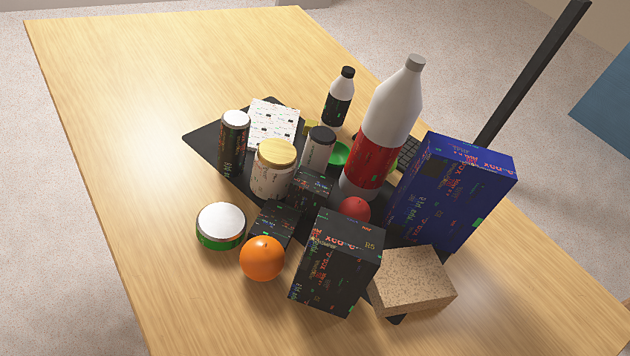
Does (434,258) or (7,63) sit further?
(7,63)

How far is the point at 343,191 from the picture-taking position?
2.763 feet

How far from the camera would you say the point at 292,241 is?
0.733 meters

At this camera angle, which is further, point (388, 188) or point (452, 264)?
point (388, 188)

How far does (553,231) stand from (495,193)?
1.670 meters

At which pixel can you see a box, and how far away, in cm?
[409, 282], 68.3 cm

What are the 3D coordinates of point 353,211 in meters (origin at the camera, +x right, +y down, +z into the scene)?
(0.070, 0.062, 0.744)

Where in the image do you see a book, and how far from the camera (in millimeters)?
(270, 122), 929 millimeters

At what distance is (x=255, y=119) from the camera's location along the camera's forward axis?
924mm

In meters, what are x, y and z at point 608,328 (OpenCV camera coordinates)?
(0.552, 0.285, 0.763)

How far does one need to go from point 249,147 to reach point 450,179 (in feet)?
1.368

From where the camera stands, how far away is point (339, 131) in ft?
3.228

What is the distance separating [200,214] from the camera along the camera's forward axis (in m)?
0.683

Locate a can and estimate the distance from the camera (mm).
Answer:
(318, 148), 741 mm

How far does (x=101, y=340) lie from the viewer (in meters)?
1.231

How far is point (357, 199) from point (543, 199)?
73.32 inches

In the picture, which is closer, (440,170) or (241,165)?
(440,170)

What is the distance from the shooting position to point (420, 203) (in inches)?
28.47

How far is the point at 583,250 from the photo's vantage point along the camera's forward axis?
2.010m

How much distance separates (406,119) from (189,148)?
43.9cm
